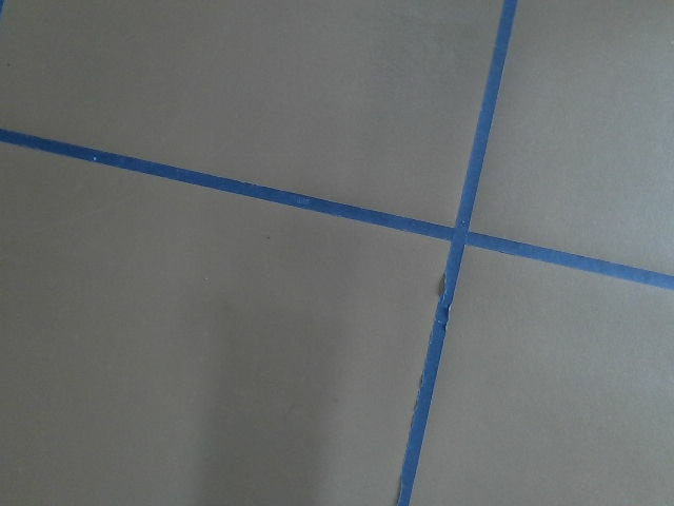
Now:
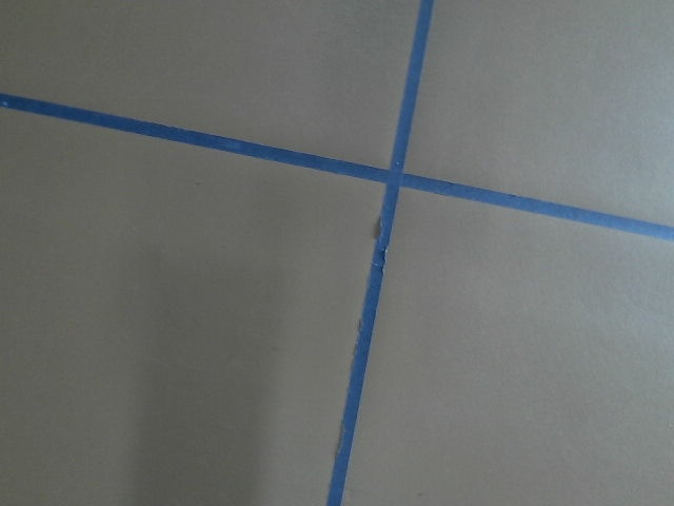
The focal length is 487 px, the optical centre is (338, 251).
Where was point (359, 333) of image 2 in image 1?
[421, 389]
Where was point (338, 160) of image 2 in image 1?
[404, 217]
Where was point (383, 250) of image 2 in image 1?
[447, 307]
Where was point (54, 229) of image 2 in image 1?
[135, 276]
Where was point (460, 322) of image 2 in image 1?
[524, 383]
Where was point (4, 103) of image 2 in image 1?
[94, 158]
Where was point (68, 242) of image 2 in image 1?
[148, 290]
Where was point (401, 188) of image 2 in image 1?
[467, 246]
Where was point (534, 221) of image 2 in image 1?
[603, 284]
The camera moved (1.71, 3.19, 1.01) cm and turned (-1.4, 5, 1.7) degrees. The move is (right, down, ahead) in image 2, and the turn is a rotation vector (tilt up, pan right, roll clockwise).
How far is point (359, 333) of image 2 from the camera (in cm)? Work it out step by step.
Match in image 1: (421, 389)
Lens distortion: small
With the camera's turn undone = (421, 389) rotated by (1.4, -5, -1.7) degrees = (381, 373)
Disparity in y = 373 - 333 = 40 px
Pixels from centre = 373 - 251 = 122 px
Depth = (focal length * move down - pixels from centre * move ahead) / disparity = (487 * 3.19 - 122 * 1.01) / 40 = (1553.53 - 123.22) / 40 = 1430.31 / 40 = 35.8 cm
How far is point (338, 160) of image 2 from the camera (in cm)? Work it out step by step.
Match in image 1: (404, 217)
Lens distortion: small
With the camera's turn undone = (404, 217) rotated by (1.4, -5, -1.7) degrees = (360, 204)
Disparity in y = 204 - 160 = 44 px
Pixels from centre = 204 - 251 = -47 px
Depth = (focal length * move down - pixels from centre * move ahead) / disparity = (487 * 3.19 - (-47) * 1.01) / 44 = (1553.53 - (-47.47)) / 44 = 1601 / 44 = 36.4 cm
